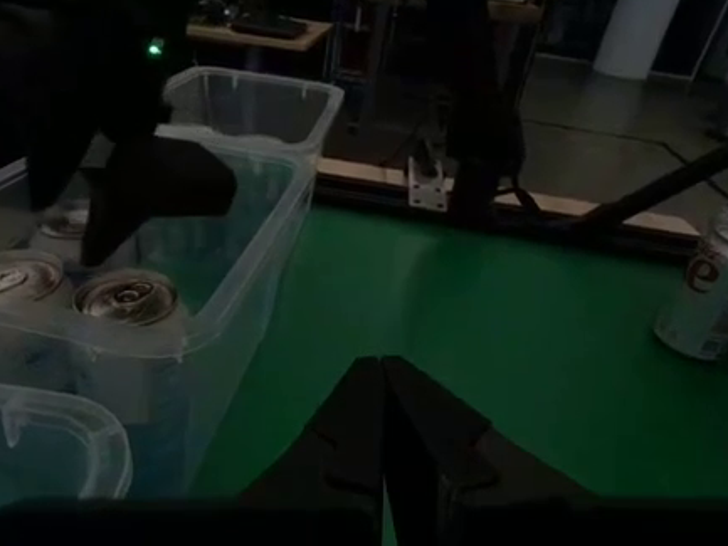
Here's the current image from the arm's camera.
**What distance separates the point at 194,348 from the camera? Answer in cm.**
About 23.8 centimeters.

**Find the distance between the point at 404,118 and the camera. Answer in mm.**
About 3455 millimeters.

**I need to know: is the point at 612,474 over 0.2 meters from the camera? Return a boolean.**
True

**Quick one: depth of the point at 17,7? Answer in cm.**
About 25.8 centimeters.

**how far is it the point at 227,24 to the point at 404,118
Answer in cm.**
About 140.8 centimeters.

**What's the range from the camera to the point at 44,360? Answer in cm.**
About 25.5 centimeters.

